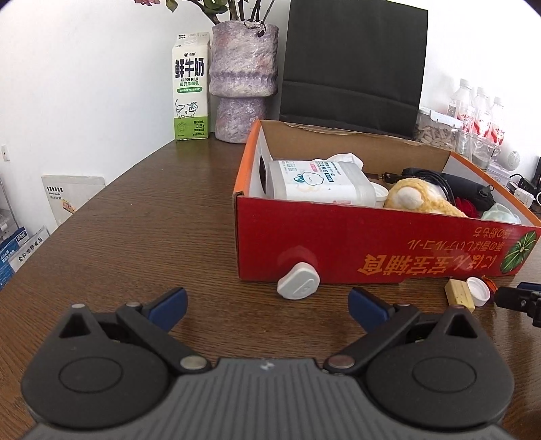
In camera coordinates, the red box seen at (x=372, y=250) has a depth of 163 millimetres.
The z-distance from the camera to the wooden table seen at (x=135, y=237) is 223 millimetres.
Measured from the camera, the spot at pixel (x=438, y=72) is 405 millimetres away.
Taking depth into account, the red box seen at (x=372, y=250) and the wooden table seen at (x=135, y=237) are 210 millimetres apart.
